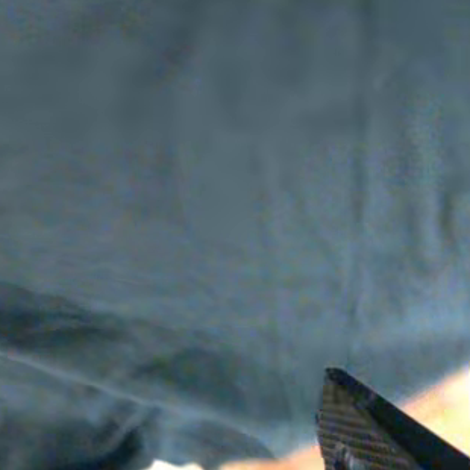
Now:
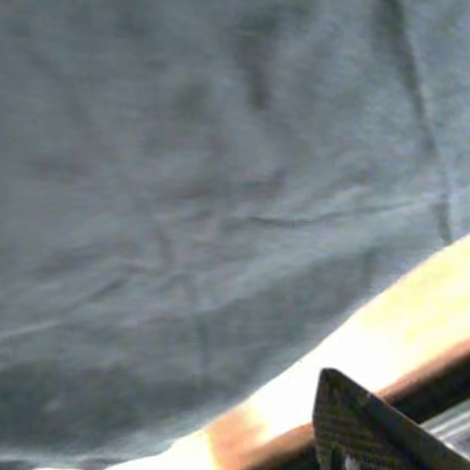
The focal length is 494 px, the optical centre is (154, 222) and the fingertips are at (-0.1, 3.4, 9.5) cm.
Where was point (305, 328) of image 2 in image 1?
[412, 384]
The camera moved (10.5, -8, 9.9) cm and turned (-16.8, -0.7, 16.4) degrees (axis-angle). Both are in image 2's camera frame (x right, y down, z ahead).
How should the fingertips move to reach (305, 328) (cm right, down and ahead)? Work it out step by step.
Match in image 1: (412, 384)
Lens distortion: small
Without the rotation = (412, 384) rotated by (16.8, 0.7, -16.4) degrees = (426, 159)
Disparity in y = 159 − 328 = -169 px
Pixels from centre = 159 − 222 = -63 px
Depth = (focal length × move down − pixels from centre × move ahead) ÷ disparity = (494 × (-8) − (-63) × 9.9) ÷ (-169) = (-3952 − (-623.7)) ÷ (-169) = -3328.3 ÷ (-169) = 19.7 cm
Right of the camera = (x − centre x) × depth ÷ focal length = (305 − 154) × 19.7 ÷ 494 = 6.0 cm
Down from the camera = (y − centre y) × depth ÷ focal length = (328 − 222) × 19.7 ÷ 494 = 4.2 cm
From the fingertips = (right, down, depth) − fingertips = (6.0, 4.2, 19.7) − (-0.1, 3.4, 9.5) = (6.1, 0.8, 10.2) cm
Between the fingers? no
